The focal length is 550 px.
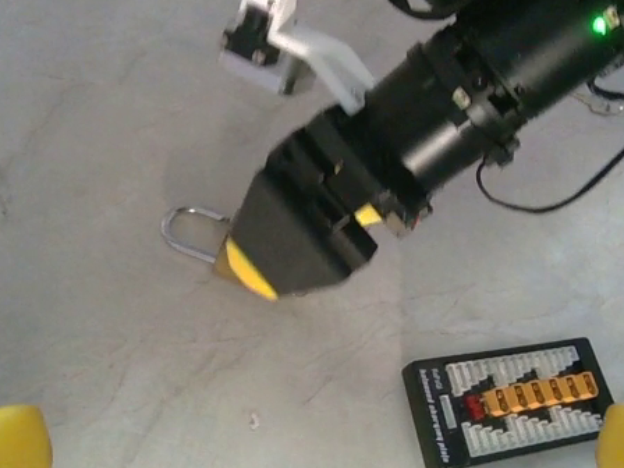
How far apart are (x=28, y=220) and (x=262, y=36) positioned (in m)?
0.204

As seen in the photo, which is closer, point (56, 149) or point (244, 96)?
point (56, 149)

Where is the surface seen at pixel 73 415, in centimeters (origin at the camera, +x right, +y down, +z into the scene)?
(-13.1, 10.0, 30.2)

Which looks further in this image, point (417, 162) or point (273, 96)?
point (273, 96)

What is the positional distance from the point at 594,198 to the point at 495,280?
148 mm

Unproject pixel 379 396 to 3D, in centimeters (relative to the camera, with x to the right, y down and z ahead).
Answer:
(4.3, 10.4, 35.0)

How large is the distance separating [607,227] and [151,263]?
0.381 meters

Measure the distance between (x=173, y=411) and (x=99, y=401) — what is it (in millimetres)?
41

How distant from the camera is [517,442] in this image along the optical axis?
1.117ft

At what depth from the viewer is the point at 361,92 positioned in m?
0.245

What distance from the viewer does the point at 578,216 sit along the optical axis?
468 millimetres

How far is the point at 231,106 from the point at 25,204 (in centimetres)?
16.5

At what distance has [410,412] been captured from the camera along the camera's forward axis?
350mm

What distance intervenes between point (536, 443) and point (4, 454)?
33.7cm

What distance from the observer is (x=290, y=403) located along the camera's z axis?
1.098ft

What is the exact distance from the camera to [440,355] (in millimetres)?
374

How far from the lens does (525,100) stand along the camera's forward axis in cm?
21.0

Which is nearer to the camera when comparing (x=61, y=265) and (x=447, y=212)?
(x=61, y=265)

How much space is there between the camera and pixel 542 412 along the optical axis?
355 mm

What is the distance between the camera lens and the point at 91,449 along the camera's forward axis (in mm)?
297

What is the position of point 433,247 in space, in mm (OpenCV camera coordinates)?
(93, 10, 414)

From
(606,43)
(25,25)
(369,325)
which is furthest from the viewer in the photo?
(25,25)

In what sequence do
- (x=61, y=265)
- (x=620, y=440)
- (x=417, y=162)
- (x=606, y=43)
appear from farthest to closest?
(x=61, y=265), (x=417, y=162), (x=606, y=43), (x=620, y=440)
